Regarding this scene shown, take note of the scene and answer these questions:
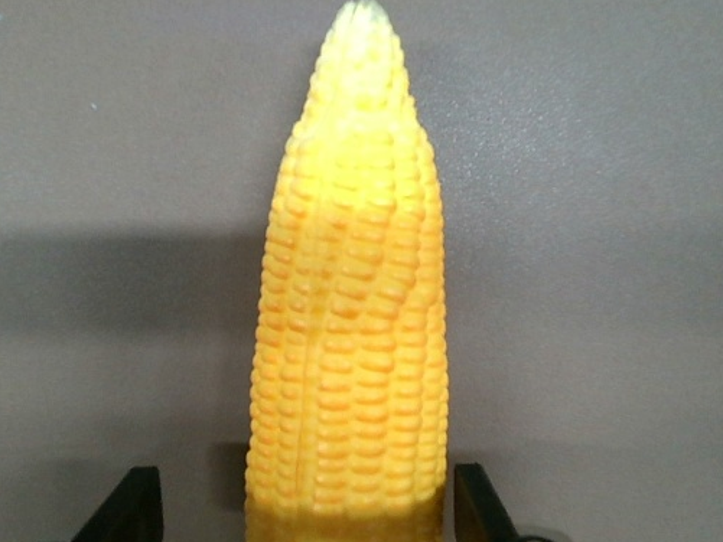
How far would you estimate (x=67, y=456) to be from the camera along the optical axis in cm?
15.9

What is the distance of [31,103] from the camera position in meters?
0.150

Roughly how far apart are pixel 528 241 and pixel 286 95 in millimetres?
79

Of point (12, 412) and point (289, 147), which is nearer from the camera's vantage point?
point (289, 147)

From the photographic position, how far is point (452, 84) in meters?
0.154

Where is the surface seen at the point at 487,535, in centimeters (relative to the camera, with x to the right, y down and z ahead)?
(2.6, 5.6, 11.7)

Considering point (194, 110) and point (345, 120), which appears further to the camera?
point (194, 110)

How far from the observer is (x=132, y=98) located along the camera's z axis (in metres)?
0.151

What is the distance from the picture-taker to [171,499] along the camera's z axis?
162mm

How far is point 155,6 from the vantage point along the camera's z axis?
0.488 ft

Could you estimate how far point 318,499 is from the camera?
119 mm

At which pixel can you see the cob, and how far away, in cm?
[349, 362], 11.9 cm

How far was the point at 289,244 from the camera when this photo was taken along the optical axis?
0.406 feet

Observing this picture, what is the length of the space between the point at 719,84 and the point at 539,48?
5.1 cm

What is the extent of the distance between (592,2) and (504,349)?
0.323ft

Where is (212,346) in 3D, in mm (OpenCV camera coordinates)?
(-42, 22, 158)

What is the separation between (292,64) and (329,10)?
0.057 feet

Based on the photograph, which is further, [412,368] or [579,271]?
[579,271]
